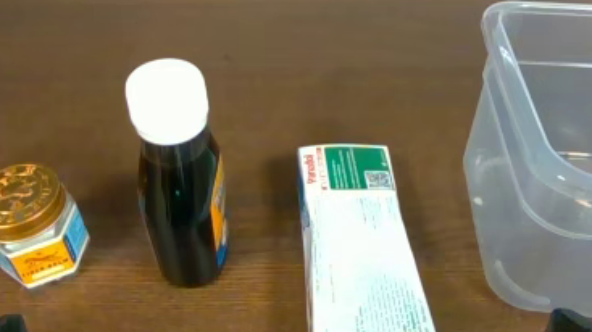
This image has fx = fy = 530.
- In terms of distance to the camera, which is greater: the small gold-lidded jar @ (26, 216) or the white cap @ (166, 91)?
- the small gold-lidded jar
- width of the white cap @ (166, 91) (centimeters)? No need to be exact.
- 3 cm
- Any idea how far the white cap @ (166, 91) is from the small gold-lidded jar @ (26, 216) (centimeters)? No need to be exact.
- 9 cm
